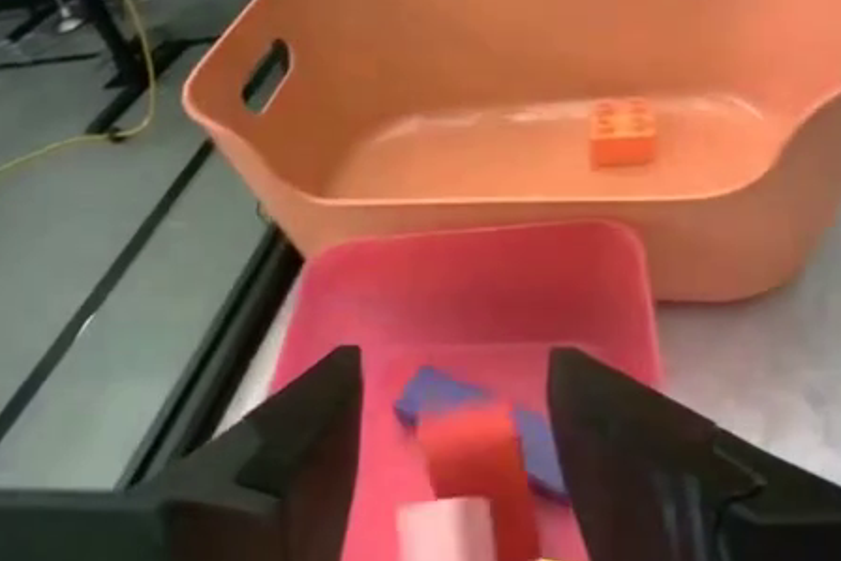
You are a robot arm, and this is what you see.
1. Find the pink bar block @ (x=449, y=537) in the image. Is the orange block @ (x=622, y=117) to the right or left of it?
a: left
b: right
b
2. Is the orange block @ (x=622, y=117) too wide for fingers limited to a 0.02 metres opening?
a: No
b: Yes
b
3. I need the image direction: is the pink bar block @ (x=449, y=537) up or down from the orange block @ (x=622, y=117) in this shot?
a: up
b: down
b
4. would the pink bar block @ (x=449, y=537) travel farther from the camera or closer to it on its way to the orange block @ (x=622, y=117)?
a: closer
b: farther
b
